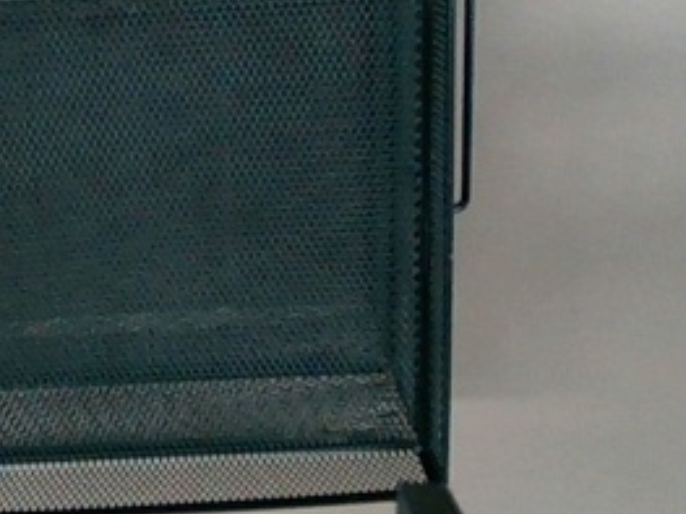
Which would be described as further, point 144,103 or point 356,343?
point 356,343

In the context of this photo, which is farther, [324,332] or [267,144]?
[324,332]

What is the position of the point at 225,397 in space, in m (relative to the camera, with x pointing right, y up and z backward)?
(-0.054, -0.063, -0.462)

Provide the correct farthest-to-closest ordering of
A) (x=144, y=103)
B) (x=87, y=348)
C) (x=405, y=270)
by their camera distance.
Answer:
1. (x=87, y=348)
2. (x=144, y=103)
3. (x=405, y=270)

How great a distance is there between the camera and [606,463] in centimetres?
59.9

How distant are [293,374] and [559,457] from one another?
0.17m

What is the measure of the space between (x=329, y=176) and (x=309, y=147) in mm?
18

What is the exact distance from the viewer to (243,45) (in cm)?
47.7

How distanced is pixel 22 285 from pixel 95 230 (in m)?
0.05

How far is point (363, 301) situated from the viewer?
0.53 metres

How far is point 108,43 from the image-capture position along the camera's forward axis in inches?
18.39

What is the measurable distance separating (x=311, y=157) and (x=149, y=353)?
0.13m

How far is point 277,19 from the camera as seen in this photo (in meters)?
0.47

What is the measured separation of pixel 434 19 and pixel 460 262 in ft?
0.68

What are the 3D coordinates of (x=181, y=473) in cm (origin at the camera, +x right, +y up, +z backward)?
(-6.6, -8.6, -41.2)

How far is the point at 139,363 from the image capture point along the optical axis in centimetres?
51.7

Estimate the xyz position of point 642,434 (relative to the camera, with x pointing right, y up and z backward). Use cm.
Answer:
(15.9, -9.4, -59.4)

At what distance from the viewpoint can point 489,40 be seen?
0.50m

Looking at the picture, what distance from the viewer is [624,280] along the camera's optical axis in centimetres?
55.7

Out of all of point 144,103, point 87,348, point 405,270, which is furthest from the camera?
point 87,348

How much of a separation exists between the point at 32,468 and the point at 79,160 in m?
0.15

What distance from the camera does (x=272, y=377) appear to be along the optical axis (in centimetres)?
50.6

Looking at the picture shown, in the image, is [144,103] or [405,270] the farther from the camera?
[144,103]
